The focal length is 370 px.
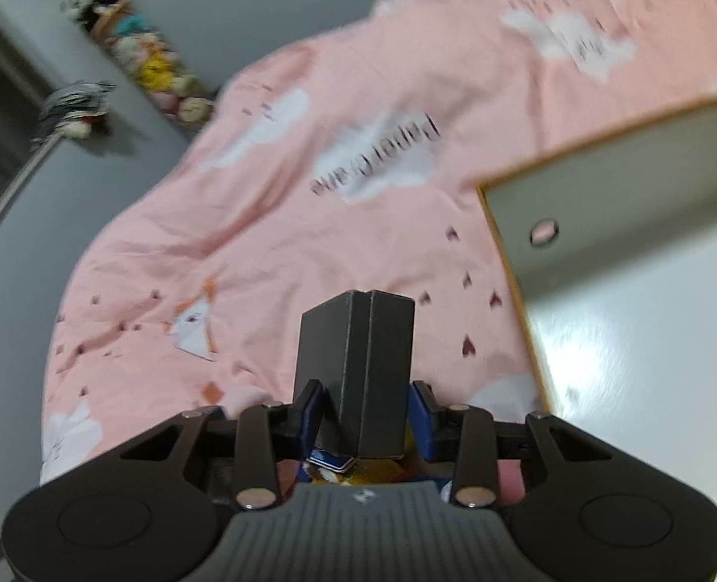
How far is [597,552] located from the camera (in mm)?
37

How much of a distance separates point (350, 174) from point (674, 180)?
35.4 centimetres

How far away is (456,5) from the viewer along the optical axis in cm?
41.1

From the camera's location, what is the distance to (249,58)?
166.0cm

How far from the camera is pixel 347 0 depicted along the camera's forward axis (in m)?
1.416

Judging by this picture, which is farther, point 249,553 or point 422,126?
point 422,126

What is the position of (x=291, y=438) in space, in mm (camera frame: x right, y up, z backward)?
(-17, -38, -90)

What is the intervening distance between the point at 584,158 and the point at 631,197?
66 millimetres

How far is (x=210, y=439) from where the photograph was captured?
8.1cm

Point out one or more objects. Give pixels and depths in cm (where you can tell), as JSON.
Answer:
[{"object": "pink quilt", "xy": [324, 240], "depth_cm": 40.4}, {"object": "dark case", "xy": [356, 365], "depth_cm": 12.6}, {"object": "tray", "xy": [498, 235]}]

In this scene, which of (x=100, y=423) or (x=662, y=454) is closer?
(x=662, y=454)

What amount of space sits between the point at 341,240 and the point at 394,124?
15.3 centimetres

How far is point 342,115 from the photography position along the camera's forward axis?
17.51 inches

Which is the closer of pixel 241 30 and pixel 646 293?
pixel 646 293

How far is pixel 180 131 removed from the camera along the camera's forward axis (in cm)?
186.0

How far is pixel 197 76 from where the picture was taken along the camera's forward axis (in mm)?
1700

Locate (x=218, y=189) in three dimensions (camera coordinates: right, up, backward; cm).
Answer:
(-19.3, 14.0, -47.9)

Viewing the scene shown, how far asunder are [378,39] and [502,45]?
0.179 metres
